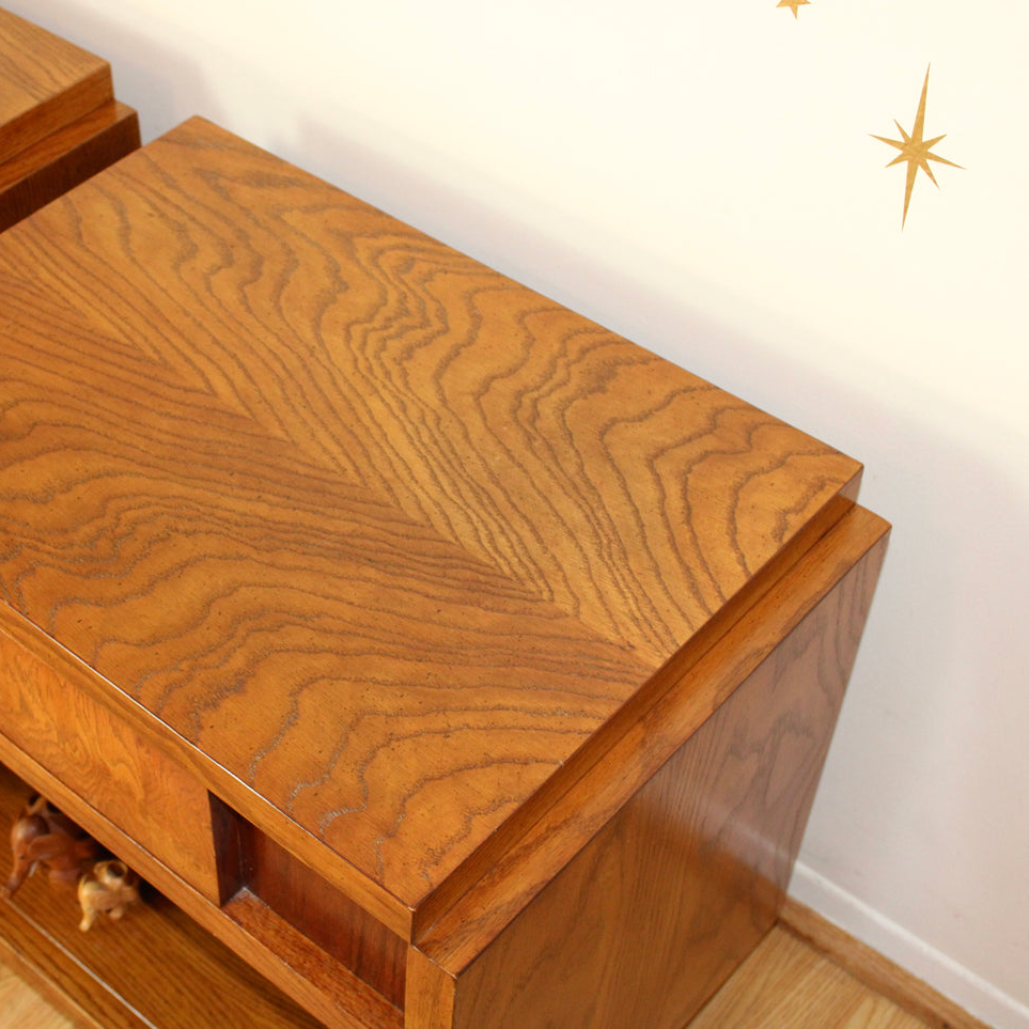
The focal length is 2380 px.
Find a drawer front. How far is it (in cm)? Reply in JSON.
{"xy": [64, 728], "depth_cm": 146.9}
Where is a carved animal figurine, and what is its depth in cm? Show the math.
Location: (47, 845)
Edge pixels: (11, 852), (95, 841)
Size in the image = √((95 − 11)² + (852 − 841)²) = 85 px
True size ≈ 6.4 cm
Distance from the camera = focal length × true size / size in the image = 2380 × 6.4 / 85 = 179.2 cm
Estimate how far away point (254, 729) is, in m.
1.325
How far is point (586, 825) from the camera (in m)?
1.322
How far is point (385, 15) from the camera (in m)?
1.628
